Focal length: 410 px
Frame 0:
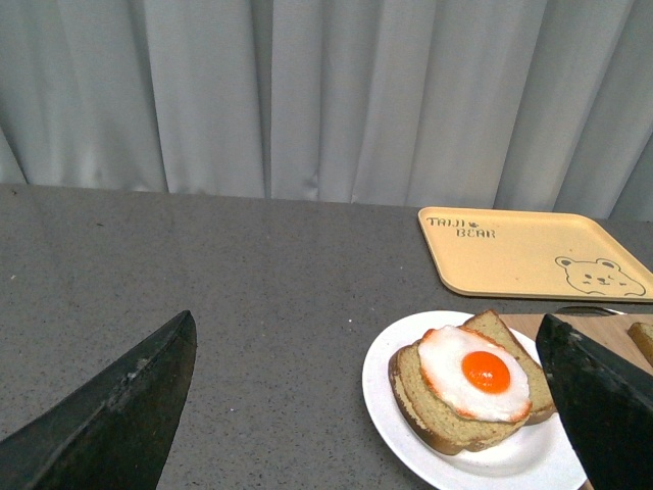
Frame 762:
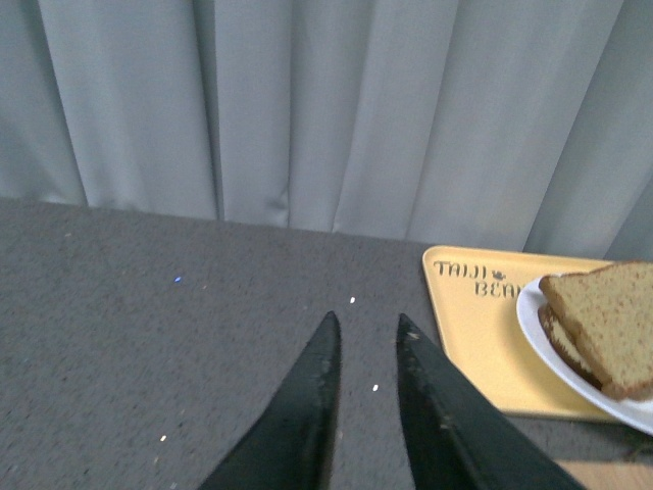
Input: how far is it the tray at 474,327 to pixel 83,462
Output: Around 36.0 cm
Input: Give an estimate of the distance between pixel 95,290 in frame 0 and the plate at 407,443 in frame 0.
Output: Around 40.6 cm
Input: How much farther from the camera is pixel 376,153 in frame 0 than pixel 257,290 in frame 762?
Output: 23.5 cm
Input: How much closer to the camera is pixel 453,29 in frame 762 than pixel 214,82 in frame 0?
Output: 22.8 cm
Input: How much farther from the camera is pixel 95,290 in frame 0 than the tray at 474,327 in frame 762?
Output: 7.6 cm
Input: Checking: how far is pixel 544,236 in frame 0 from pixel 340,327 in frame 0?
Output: Around 42.5 cm
